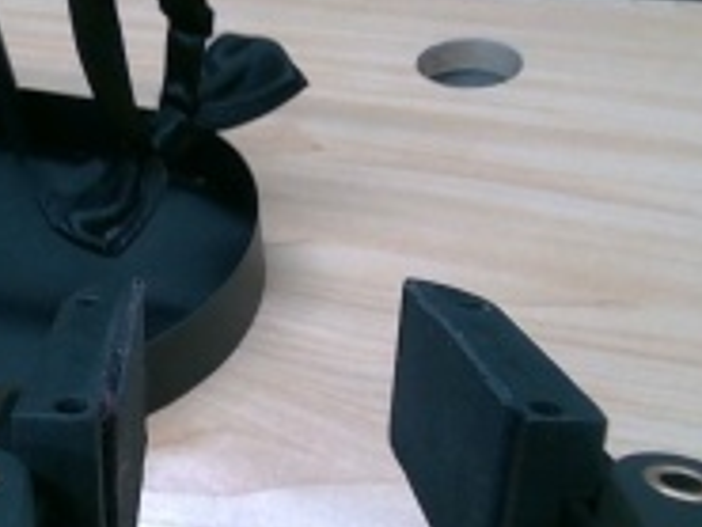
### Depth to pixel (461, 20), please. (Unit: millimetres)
I'd estimate 457 mm.

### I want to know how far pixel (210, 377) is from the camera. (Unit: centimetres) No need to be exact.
About 27 cm from the camera.

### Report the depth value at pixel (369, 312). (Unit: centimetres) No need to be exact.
29 cm or so.

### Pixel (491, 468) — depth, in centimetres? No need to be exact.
8 cm from the camera.

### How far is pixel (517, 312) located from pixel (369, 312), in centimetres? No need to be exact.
Looks like 5 cm.

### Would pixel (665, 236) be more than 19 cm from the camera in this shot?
Yes.

